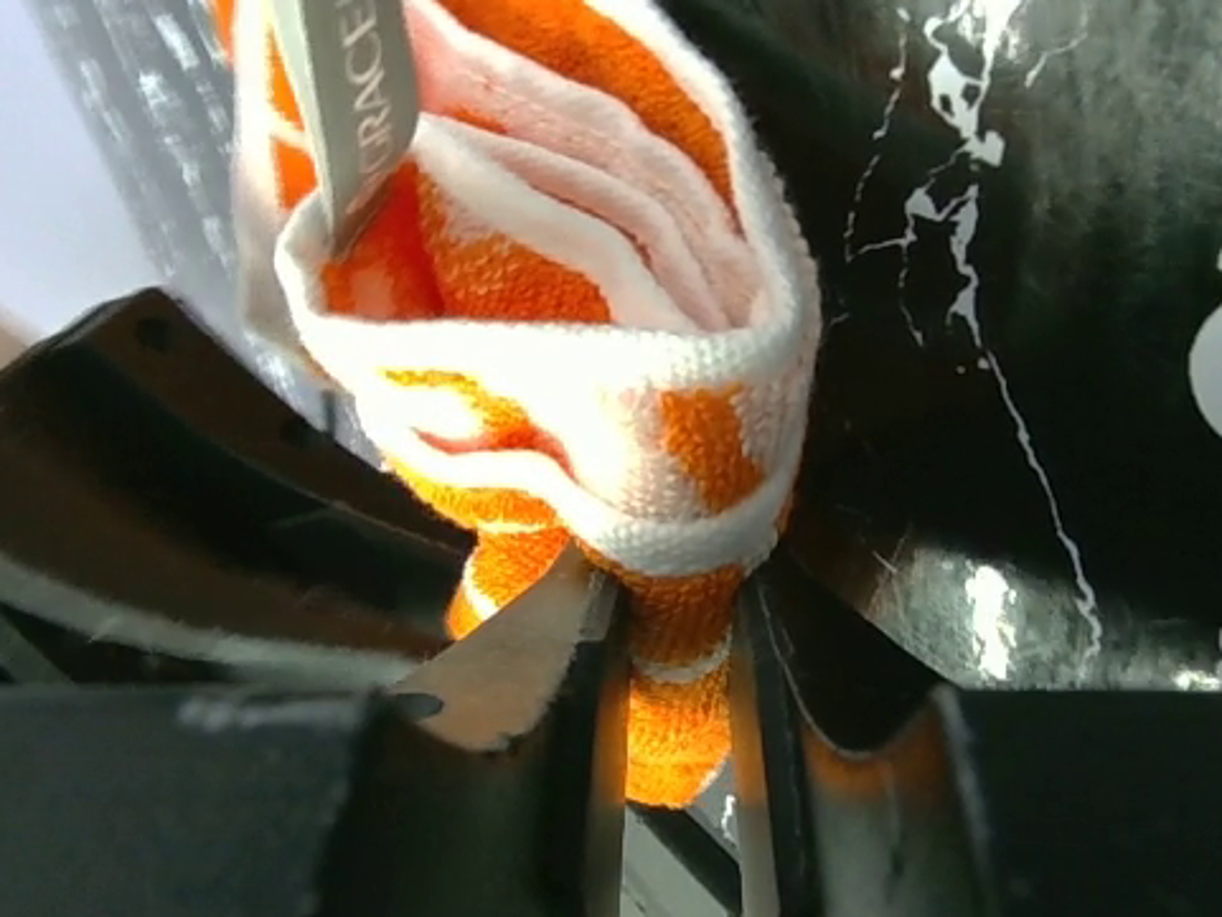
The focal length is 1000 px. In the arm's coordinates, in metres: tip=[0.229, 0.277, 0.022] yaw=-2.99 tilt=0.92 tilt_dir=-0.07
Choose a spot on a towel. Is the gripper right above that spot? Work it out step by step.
Towel: at (570, 356)
Spot straight below the gripper: (748, 476)
Gap right in the picture ≈ 0.014 m (measured in the arm's xy plane; from this camera angle, the point appears left of the landing spot)
Gap up in the picture ≈ 0.050 m
Picture right, in the arm's axes = (cos(yaw), sin(yaw)) = (cos(-2.99), sin(-2.99)) = (-0.989, -0.151)
Picture up, in the arm's axes = (-sin(yaw), cos(yaw)) = (0.151, -0.989)
Move = gap right × picture right + gap up × picture up = 0.014 × (-0.989, -0.151) + 0.050 × (0.151, -0.989) = (-0.006, -0.052) m
Target = tip + move = (0.229, 0.277) + (-0.006, -0.052) = (0.223, 0.225) m
Distance to move = √((-0.006)² + (-0.052)²) = 0.052 m
Lined up (within 0.02 m)? 0.052 ≥ 0.02, so no
